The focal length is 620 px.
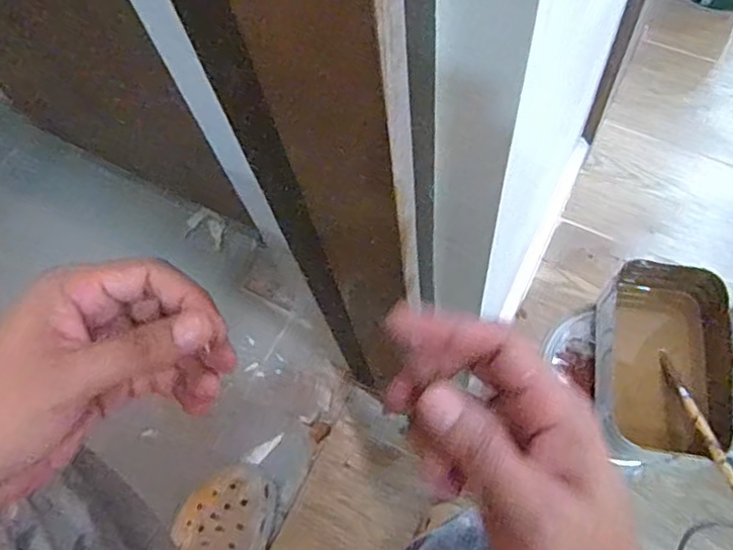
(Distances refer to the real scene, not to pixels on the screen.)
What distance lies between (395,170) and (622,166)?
0.82m

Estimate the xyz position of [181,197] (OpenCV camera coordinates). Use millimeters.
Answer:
(-301, -131, 1022)

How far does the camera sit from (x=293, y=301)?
35.78 inches

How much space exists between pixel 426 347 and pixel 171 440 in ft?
2.42

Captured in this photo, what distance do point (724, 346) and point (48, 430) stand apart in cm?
55.5

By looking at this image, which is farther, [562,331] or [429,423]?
[562,331]

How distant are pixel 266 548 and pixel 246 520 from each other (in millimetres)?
54

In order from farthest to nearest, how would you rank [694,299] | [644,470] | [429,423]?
1. [644,470]
2. [694,299]
3. [429,423]

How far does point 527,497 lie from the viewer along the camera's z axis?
0.791 ft

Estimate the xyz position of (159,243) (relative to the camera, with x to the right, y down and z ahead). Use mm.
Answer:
(-336, -56, 1029)

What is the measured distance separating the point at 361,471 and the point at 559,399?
60.5 cm

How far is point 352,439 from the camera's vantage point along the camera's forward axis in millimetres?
841

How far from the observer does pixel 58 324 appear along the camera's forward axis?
27.8cm

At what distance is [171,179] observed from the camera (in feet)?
3.37

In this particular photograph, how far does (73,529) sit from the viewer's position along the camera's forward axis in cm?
44.2

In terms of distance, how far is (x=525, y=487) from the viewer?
243 mm

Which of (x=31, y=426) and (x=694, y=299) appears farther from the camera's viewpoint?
(x=694, y=299)

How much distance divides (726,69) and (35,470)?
120.6 cm

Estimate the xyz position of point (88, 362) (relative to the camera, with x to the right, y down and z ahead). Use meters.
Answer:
(-0.115, 0.035, 0.269)

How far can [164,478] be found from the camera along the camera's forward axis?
0.89 meters

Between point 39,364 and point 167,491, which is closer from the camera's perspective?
point 39,364

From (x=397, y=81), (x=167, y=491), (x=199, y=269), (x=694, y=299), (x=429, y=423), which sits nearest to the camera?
(x=397, y=81)

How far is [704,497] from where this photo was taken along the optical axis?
2.451 ft
